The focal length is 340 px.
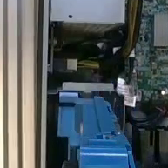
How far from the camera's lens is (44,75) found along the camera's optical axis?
0.919 feet

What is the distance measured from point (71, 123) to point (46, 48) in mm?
69

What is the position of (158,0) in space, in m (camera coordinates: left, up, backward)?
(-0.096, 0.107, -0.437)

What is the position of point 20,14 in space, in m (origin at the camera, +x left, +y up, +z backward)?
(0.084, 0.092, -0.446)

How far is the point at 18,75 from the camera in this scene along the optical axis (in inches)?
17.79

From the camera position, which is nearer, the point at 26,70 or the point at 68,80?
the point at 68,80

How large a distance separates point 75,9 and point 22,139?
23.8cm

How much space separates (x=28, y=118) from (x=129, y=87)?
0.497 feet

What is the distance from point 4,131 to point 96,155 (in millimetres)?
345

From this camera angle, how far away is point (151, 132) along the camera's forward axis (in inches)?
14.66

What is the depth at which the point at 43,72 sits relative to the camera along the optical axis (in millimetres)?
279

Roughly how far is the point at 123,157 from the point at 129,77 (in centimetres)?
26.3

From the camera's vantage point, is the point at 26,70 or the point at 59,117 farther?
the point at 26,70

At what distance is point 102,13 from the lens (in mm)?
285

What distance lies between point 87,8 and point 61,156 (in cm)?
13.3

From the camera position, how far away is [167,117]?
1.497 ft

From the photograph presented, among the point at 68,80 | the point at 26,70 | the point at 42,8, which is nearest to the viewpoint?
the point at 42,8

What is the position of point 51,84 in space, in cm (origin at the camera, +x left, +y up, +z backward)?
(3.0, 0.0, -31.5)

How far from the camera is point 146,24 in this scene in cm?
43.8

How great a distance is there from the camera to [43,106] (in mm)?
281

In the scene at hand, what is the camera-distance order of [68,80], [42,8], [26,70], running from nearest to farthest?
[42,8]
[68,80]
[26,70]

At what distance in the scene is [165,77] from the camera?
0.445 meters
